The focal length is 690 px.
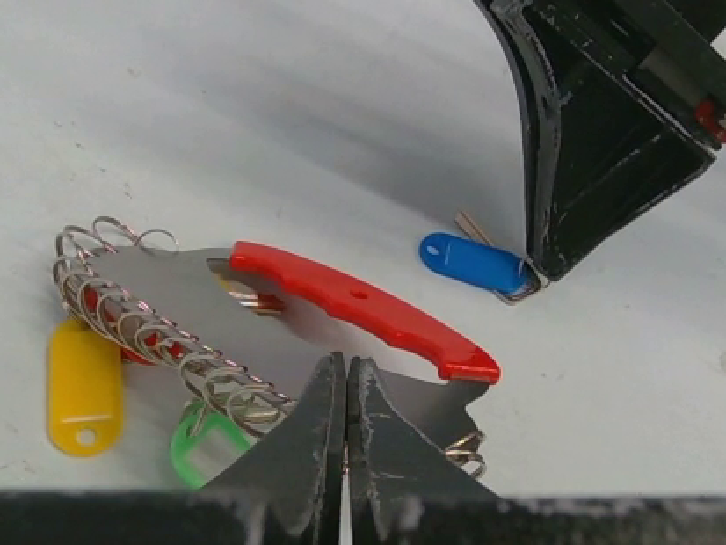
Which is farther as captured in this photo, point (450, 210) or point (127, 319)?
point (450, 210)

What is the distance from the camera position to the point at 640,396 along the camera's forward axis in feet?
0.946

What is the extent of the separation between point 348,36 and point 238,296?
0.205 meters

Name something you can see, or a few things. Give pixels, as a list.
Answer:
- keyring (348, 303)

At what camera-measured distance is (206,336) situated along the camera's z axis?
0.639 ft

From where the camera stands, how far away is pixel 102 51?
324 millimetres

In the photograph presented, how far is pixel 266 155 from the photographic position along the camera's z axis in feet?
1.023

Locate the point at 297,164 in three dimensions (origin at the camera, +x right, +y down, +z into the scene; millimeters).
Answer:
(-30, -49, 314)

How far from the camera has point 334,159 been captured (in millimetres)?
323

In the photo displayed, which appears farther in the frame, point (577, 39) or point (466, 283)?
point (466, 283)

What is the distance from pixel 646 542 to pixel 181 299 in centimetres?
19.5

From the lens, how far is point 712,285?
1.137 feet

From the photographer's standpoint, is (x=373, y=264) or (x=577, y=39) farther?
(x=373, y=264)

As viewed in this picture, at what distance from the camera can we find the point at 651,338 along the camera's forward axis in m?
0.311

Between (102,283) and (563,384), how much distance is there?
0.595 feet

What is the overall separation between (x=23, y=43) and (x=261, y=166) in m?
0.124

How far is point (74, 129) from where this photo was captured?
0.290m

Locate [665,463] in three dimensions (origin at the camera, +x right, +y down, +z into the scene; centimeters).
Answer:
(12.0, 7.6, 27.1)
